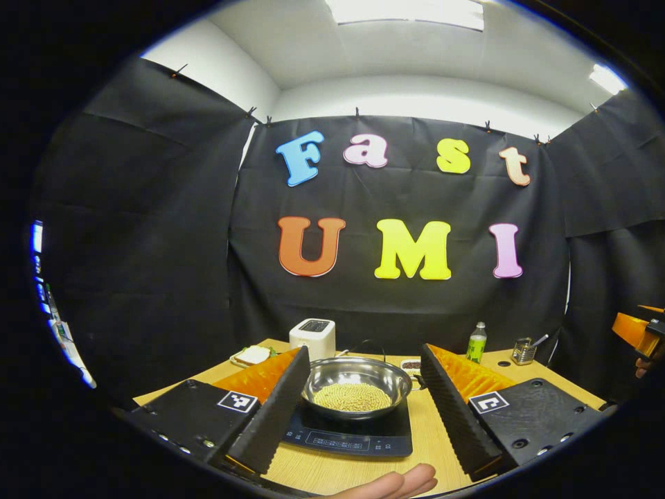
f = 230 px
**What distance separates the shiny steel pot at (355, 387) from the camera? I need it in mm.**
433 mm

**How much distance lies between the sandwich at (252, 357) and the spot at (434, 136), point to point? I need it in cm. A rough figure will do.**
138 cm

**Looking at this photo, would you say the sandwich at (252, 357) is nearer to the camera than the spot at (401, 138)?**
yes

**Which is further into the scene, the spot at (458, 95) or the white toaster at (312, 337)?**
the spot at (458, 95)

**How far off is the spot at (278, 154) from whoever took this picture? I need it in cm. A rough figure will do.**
108 cm

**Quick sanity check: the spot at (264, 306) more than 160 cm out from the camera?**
no

